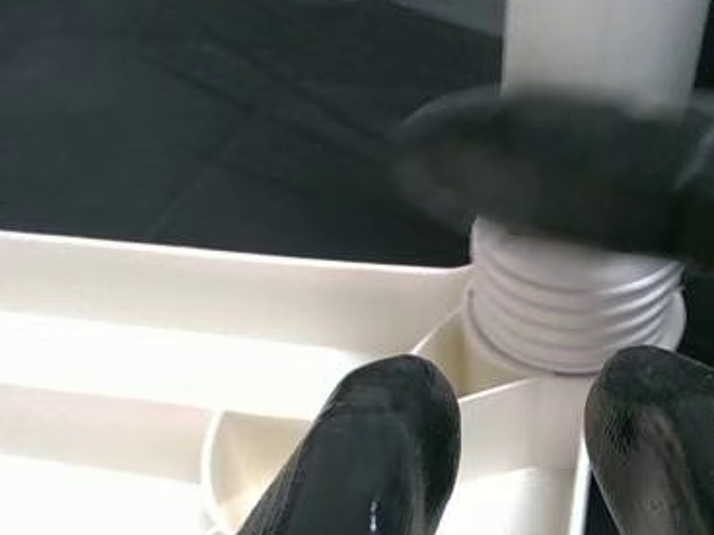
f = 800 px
### what is distance of the ribbed corner socket located at (572, 296) to the camera
Options: 32 cm | 15 cm | 7 cm | 69 cm
15 cm

### In this picture, how far from the camera is the spot at pixel (228, 436)?
Options: 34 cm | 62 cm | 18 cm | 10 cm
18 cm

### Give me the depth of the spot at pixel (679, 508).
Options: 11 cm | 6 cm
6 cm

### Which sits in front relative to the camera, the spot at pixel (24, 137) or the spot at pixel (72, 244)?
Options: the spot at pixel (72, 244) | the spot at pixel (24, 137)
the spot at pixel (72, 244)

### Is the spot at pixel (164, 61) more distant from the camera than 30 cm?
Options: No | Yes
Yes

### The spot at pixel (380, 475) or the spot at pixel (627, 353), which one's closer?
Options: the spot at pixel (380, 475) | the spot at pixel (627, 353)
the spot at pixel (380, 475)

